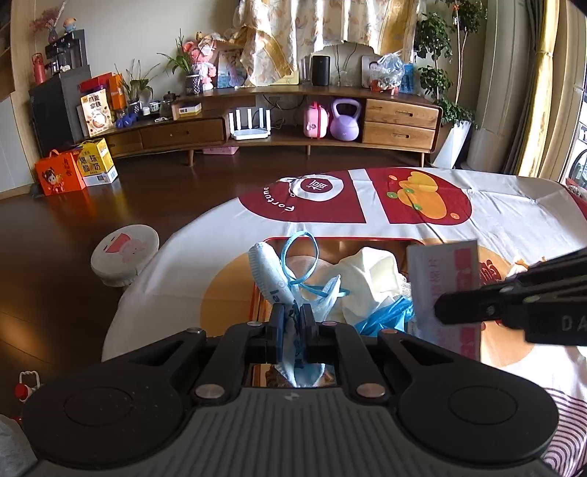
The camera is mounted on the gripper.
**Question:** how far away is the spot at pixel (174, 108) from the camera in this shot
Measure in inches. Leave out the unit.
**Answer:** 55.6

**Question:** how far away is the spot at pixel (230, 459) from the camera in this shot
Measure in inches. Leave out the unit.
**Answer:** 1.5

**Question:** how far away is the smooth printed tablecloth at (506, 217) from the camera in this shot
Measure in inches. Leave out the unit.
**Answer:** 17.4

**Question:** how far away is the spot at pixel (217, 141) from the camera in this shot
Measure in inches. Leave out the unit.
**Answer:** 62.3

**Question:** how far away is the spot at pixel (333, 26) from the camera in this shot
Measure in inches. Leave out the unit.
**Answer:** 50.4

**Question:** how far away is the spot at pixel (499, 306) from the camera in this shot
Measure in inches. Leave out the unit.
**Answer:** 4.1

